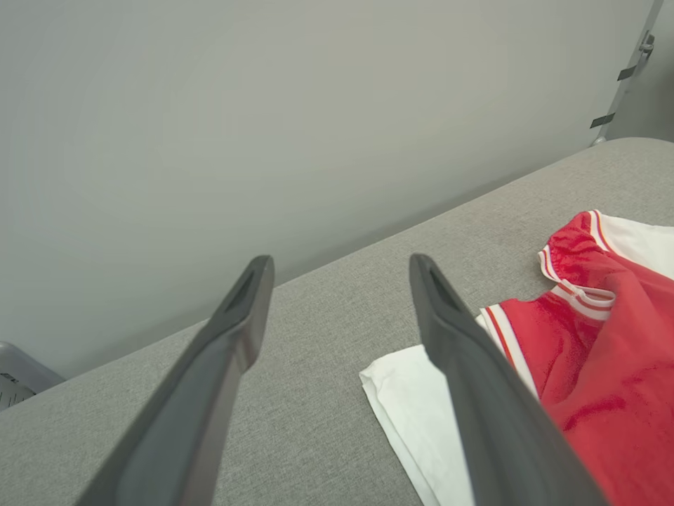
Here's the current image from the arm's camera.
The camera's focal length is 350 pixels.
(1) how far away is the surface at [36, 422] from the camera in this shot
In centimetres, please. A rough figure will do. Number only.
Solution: 29
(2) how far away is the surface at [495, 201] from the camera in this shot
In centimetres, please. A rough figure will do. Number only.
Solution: 46
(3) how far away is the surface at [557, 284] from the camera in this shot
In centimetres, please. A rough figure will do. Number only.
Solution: 31
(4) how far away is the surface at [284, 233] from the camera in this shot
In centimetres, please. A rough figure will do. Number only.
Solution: 56
